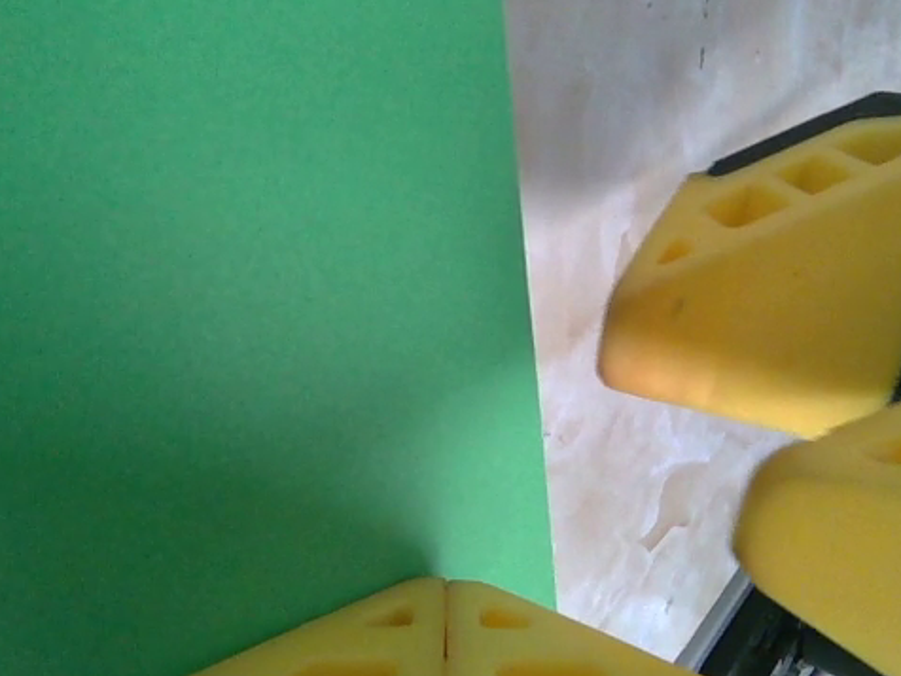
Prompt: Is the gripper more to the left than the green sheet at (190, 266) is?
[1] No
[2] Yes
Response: [1] No

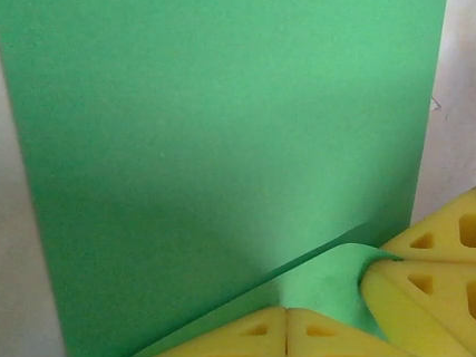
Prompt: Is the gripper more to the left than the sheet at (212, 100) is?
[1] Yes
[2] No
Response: [2] No

